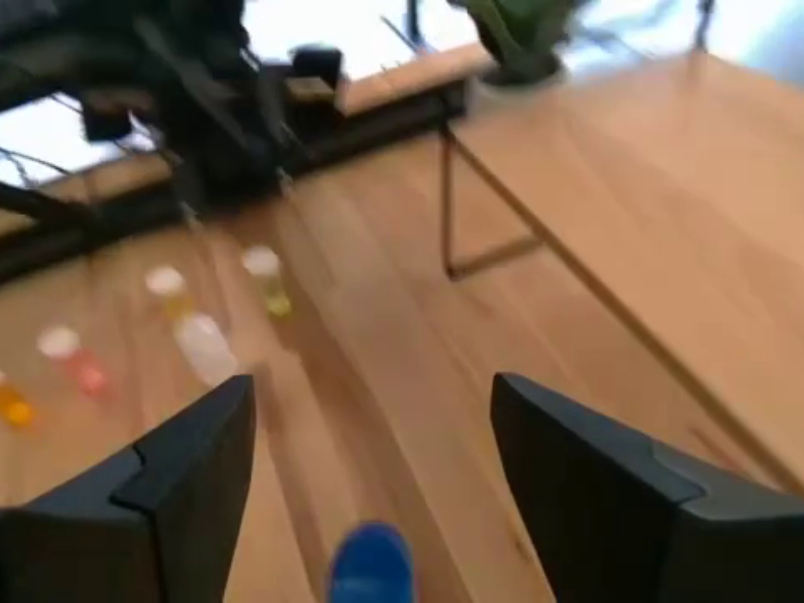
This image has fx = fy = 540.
How far do the fingertips need to slide left or right to match up with the white cap at (57, 342)? In millimetres, please. Format: JSON Use signs: + is right.
=> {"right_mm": -227}
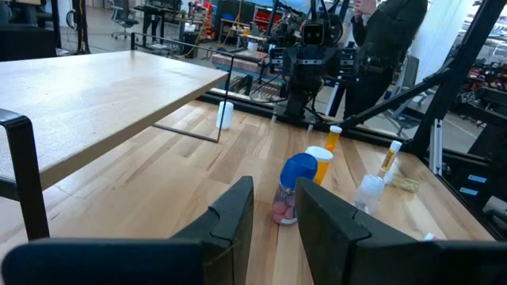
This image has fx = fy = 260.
How far do the fingertips need to slide left or right to match up with the white cap at (325, 153)? In millimetres, please. Format: JSON Use signs: + is right.
=> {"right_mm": 107}
